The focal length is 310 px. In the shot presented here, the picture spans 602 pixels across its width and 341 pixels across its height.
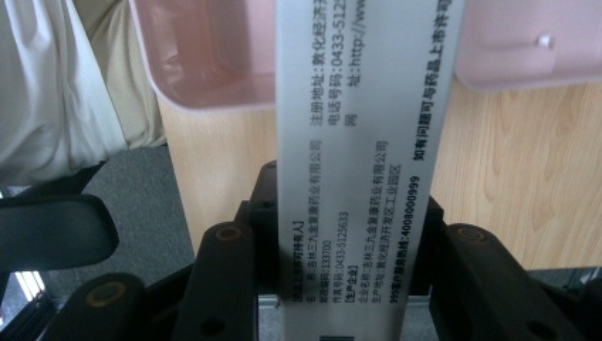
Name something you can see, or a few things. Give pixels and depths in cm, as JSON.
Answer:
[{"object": "flat white box", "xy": [358, 142], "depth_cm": 6.2}]

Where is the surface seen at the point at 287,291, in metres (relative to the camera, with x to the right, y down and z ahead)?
(-0.003, 0.031, 0.077)

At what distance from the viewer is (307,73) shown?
5.7 centimetres

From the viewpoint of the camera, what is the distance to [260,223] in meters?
0.08

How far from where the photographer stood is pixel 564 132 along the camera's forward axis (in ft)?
1.05

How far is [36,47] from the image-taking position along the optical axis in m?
0.27

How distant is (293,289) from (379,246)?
2.4 centimetres

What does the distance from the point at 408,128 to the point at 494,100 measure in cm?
30.3

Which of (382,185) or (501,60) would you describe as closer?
(382,185)

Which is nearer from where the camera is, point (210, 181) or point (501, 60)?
point (501, 60)

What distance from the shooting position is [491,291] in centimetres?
5.5

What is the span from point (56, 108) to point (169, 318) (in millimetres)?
336

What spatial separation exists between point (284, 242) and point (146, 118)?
1.088 feet

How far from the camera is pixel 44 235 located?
33.9 cm

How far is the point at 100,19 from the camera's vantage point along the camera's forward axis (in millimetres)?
308

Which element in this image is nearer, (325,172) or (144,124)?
(325,172)

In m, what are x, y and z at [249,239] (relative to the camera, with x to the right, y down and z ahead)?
(-0.012, 0.016, 0.071)

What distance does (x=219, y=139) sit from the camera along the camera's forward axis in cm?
31.4
